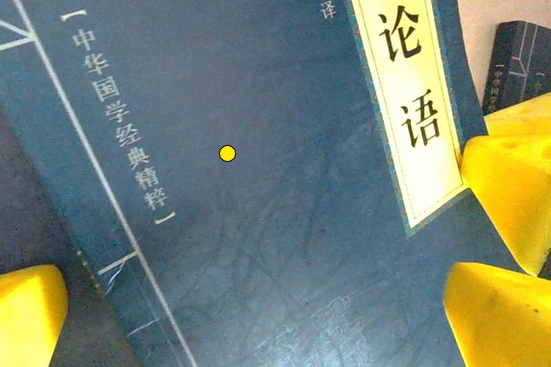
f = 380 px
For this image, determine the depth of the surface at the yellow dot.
about 3.7 inches
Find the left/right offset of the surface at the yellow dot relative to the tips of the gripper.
0.3 inches to the left
